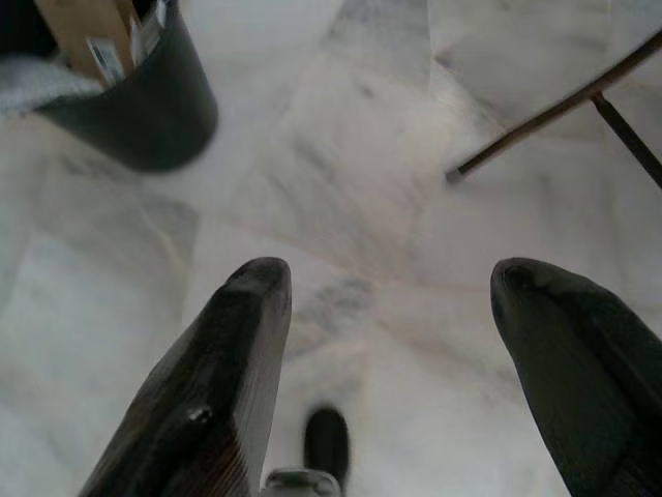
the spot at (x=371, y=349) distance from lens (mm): 656
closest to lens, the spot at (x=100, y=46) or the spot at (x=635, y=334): spot at (x=635, y=334)
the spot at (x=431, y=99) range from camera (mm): 769
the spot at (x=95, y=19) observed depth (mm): 581
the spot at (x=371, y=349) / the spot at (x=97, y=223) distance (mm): 555
